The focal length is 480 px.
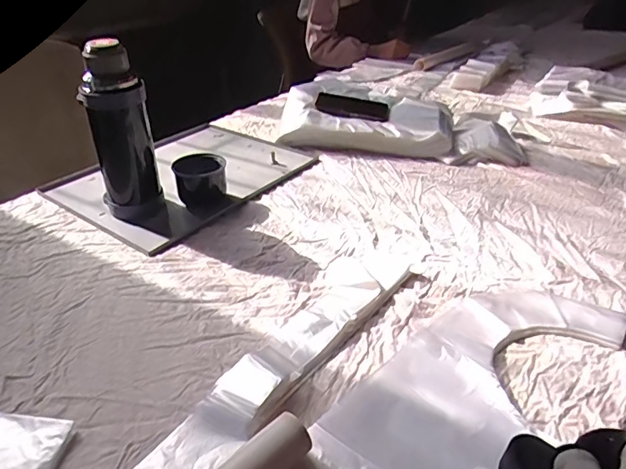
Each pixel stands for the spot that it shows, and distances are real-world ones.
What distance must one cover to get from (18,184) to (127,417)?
3.380ft

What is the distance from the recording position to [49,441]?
0.43 metres

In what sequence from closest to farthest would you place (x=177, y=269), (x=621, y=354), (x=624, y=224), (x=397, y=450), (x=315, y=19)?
1. (x=397, y=450)
2. (x=621, y=354)
3. (x=177, y=269)
4. (x=624, y=224)
5. (x=315, y=19)

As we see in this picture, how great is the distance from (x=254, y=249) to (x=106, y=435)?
32.9cm

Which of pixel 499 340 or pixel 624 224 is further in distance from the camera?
pixel 624 224

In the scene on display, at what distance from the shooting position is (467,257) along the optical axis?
702 mm

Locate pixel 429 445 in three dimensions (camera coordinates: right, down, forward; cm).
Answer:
(10.6, 19.4, 44.7)

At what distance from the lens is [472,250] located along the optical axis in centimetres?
71.8

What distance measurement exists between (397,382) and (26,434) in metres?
0.36

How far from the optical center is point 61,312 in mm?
588

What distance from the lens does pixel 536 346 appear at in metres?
0.56

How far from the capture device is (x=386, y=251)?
703mm

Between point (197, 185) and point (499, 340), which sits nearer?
point (499, 340)

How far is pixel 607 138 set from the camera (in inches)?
43.03

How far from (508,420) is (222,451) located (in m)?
0.27

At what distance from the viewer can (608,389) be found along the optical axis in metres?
0.51

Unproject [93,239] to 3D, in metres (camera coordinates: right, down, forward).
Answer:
(-0.344, 0.008, 0.732)

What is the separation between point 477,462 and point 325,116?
771 mm

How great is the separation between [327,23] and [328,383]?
154.4cm

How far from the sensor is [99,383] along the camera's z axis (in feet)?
1.63

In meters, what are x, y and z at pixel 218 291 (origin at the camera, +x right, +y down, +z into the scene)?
(-0.126, 0.076, 0.631)

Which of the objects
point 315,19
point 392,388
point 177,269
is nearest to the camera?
point 392,388

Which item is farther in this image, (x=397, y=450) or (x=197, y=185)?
(x=197, y=185)
